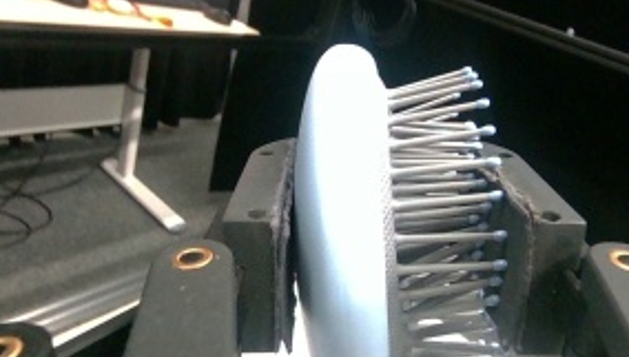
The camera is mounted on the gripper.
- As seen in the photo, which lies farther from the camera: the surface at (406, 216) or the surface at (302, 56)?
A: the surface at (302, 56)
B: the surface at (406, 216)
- A
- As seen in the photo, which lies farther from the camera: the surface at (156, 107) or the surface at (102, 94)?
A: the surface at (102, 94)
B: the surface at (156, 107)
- B
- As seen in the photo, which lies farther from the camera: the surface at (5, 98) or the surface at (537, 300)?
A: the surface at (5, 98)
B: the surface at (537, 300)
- A
